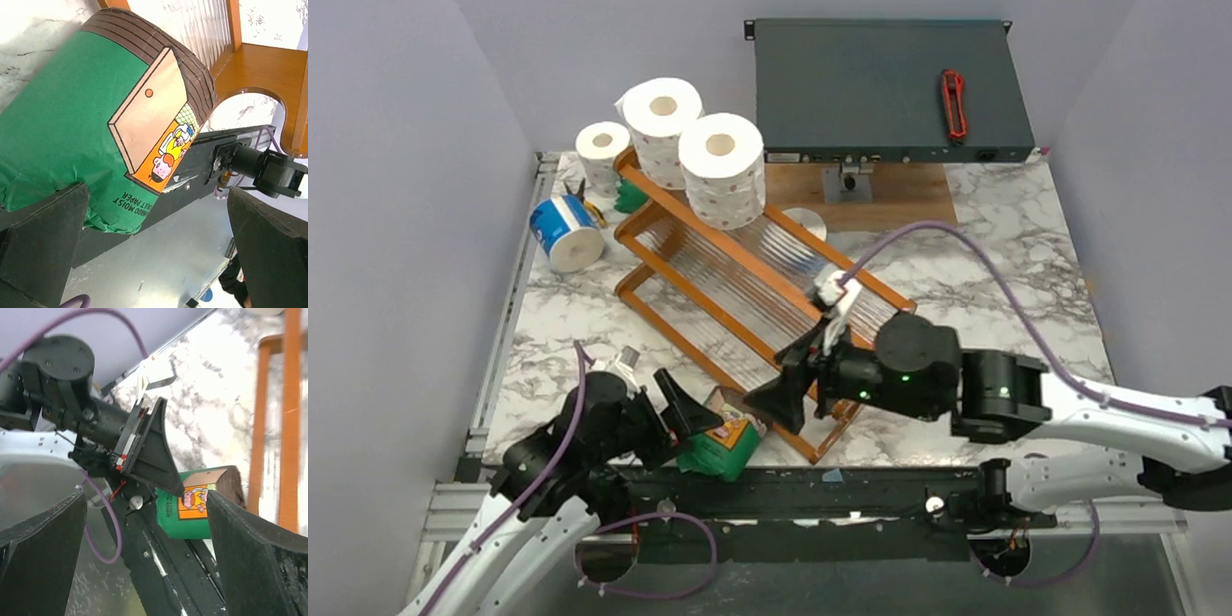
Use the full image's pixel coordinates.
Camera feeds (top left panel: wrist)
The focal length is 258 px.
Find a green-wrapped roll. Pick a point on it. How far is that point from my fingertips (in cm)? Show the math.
Where the fingertips would meet: at (150, 192), depth ~ 14.9 cm
Green-wrapped roll: at (82, 131), depth ~ 13.8 cm
Ahead = object depth - fingertip depth = 13.8 - 14.9 = -1.1 cm
Right of the fingertips ~ -3.6 cm
Down from the fingertips ~ -3.4 cm
Total distance = sqrt(ahead**2 + right**2 + down**2) = sqrt((-1.1)**2 + (-3.6)**2 + (-3.4)**2) = 5.1 cm
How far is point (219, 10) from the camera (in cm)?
34.0
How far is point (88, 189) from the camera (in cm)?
14.5
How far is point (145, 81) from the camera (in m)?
0.143
